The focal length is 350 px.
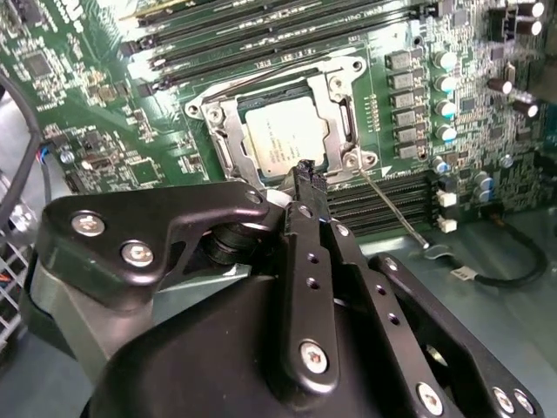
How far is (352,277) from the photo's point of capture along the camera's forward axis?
3.90 inches

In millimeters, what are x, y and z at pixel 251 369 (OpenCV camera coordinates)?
(-5, 30, 64)

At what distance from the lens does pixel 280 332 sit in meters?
0.067

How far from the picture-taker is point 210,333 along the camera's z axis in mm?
67

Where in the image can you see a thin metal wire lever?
[396,212]

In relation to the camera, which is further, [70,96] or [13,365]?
[13,365]

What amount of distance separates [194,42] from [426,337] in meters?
0.169

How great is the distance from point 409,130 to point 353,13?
0.069 meters

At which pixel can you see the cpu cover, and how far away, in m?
[337, 97], 0.191 m

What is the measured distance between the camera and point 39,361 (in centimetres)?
22.9

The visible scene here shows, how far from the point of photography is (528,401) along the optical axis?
8.2cm

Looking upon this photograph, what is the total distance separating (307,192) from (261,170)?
0.236 feet

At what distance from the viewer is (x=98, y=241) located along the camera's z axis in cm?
6.9

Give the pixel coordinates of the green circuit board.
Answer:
(79,96)

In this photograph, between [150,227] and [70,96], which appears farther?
[70,96]

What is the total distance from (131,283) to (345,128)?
158mm

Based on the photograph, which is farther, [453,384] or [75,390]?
[75,390]

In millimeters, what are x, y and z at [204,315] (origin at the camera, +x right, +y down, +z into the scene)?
(-15, 22, 70)

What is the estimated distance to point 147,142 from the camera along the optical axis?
0.683 ft

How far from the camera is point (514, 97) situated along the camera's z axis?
19.2 centimetres
